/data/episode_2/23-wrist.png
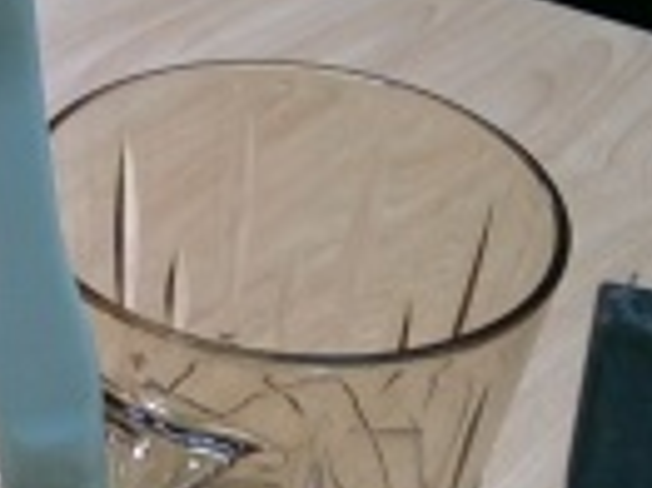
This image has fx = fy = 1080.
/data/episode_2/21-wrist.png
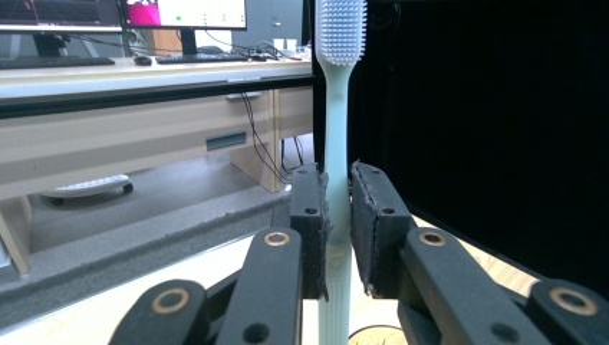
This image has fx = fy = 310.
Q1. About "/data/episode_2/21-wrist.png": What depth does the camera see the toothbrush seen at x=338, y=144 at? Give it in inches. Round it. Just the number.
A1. 4

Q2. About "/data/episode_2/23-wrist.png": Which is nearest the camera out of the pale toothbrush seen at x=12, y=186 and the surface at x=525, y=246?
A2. pale toothbrush seen at x=12, y=186

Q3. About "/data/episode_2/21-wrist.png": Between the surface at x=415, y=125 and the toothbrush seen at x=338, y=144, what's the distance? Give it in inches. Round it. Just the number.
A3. 53

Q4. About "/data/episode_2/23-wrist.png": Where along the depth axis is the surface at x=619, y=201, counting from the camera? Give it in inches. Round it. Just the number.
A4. 14

